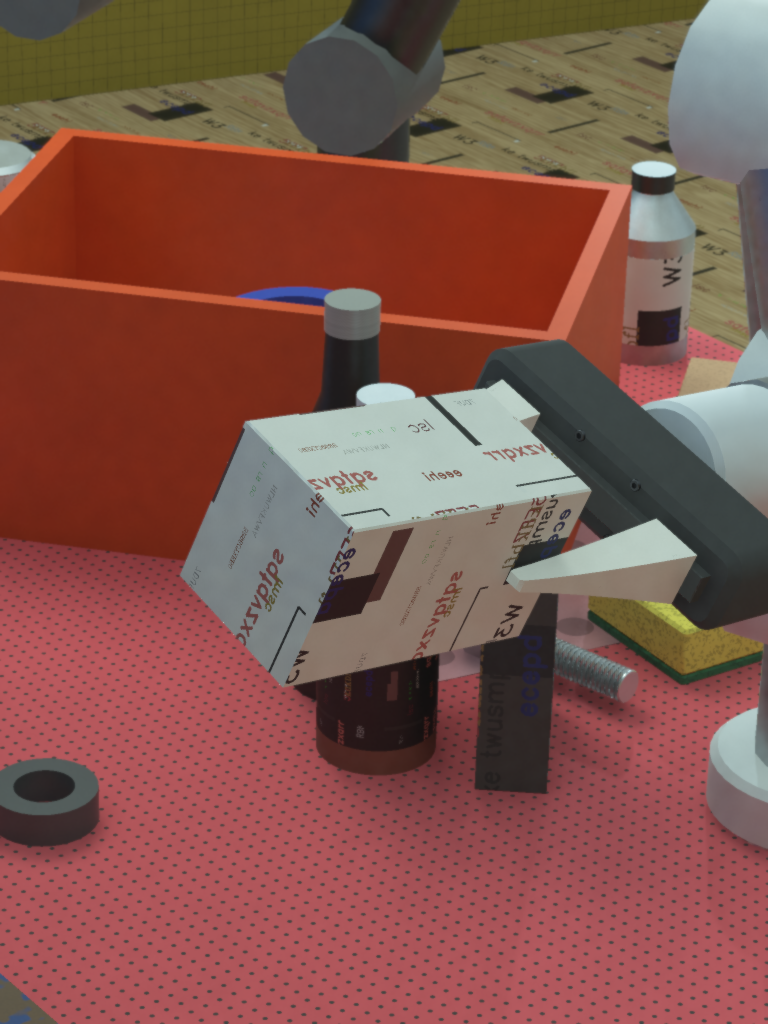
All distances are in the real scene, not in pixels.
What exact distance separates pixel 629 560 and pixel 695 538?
3.6cm

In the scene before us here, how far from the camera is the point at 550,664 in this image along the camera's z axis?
5.389 feet

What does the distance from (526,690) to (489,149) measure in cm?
308.5

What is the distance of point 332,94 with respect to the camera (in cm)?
228.4

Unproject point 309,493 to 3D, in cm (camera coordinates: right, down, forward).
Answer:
(-2.7, -0.7, 114.6)

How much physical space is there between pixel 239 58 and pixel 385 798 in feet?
11.07

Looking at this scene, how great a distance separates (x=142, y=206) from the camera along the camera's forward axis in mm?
2085

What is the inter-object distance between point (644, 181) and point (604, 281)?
228 millimetres

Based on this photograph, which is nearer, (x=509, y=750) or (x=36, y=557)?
(x=509, y=750)

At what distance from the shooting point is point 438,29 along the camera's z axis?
2.27 meters

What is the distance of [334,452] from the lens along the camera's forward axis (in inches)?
46.08

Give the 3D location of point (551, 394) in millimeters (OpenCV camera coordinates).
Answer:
(70, -49, 1313)

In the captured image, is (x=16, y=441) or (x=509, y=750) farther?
(x=16, y=441)

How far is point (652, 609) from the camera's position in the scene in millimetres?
1793

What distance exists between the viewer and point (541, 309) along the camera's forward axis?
205.5 cm

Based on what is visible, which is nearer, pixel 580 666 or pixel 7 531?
pixel 580 666

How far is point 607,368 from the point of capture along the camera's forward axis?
2005 mm
